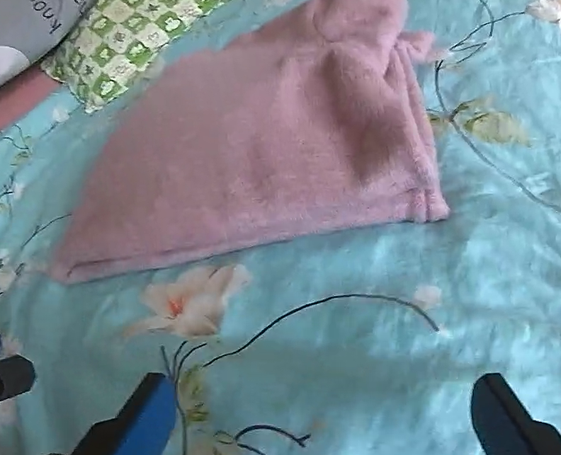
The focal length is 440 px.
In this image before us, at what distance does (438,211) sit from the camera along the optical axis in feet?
0.632

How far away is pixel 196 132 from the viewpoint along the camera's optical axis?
24.7 centimetres

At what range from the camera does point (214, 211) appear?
0.699ft

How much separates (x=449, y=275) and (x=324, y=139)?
3.46 inches

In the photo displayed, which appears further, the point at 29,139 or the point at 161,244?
the point at 29,139

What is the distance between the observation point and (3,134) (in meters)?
0.575

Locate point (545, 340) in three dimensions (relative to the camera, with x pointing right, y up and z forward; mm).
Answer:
(93, -39, 130)

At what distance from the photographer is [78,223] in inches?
10.58

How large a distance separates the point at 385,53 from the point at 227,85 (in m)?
0.102

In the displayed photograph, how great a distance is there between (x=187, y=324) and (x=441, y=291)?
115mm

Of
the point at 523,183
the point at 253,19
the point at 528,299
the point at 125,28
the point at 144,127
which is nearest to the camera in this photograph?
the point at 528,299

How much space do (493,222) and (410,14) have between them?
0.296 meters

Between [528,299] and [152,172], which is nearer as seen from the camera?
[528,299]

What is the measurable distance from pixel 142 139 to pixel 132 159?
0.016m

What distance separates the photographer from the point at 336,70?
23.1cm

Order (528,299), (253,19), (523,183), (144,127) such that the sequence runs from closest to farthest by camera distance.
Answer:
(528,299), (523,183), (144,127), (253,19)

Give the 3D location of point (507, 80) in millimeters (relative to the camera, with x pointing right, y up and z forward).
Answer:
(160, 110, 271)

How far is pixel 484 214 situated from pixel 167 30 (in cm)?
60.3

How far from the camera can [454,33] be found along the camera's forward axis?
34.5 cm

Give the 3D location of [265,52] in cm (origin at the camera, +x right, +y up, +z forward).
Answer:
(-1.4, 13.6, 31.8)

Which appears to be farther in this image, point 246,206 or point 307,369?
point 246,206

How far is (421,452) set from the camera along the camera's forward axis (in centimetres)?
11.8

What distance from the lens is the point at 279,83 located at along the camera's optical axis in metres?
0.247
